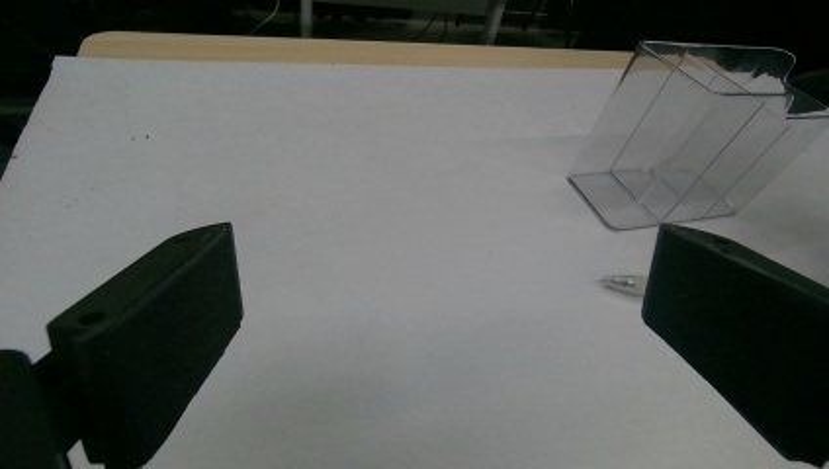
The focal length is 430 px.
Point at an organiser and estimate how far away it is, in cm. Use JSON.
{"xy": [691, 137], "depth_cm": 23.1}
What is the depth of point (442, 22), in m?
2.06
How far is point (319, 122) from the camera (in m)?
0.31
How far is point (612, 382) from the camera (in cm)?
20.3
